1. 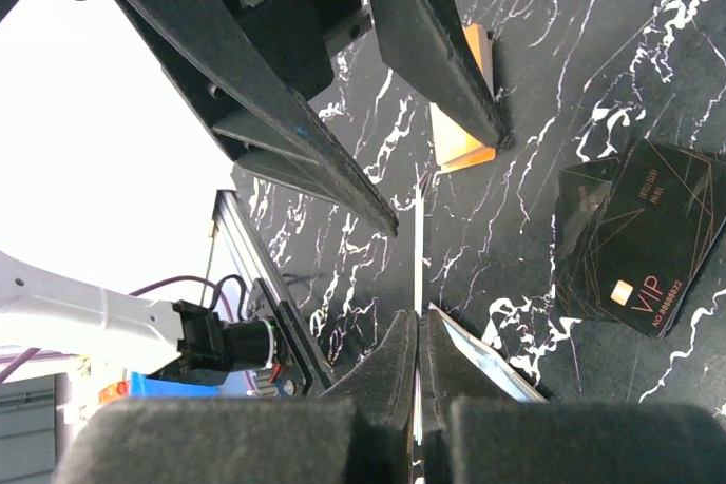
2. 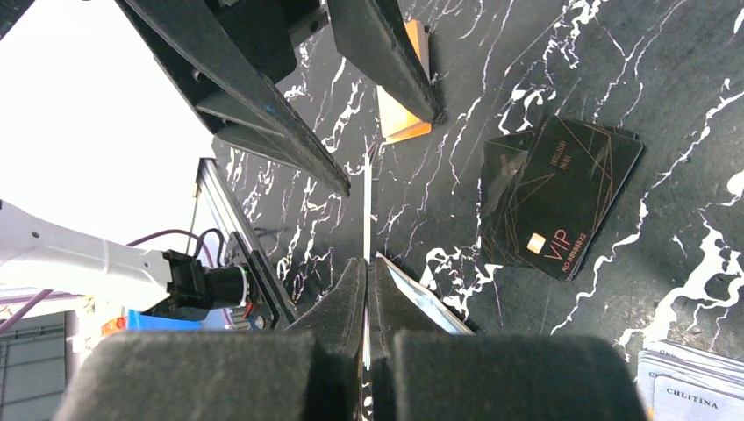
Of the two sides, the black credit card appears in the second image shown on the right.
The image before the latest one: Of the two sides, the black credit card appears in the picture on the right.
